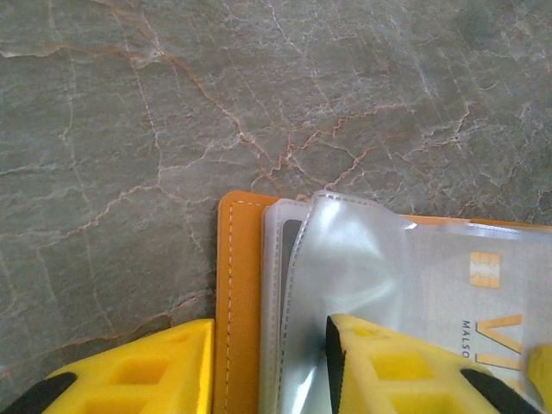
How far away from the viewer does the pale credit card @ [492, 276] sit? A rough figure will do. 0.11 m
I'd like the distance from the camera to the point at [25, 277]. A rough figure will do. 0.08 m
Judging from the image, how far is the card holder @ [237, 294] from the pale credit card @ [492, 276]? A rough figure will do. 0.08 m
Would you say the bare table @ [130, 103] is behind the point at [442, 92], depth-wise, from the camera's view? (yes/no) no
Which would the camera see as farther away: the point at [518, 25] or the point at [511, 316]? the point at [518, 25]
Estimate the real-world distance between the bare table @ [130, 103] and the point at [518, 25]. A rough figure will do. 0.22 m
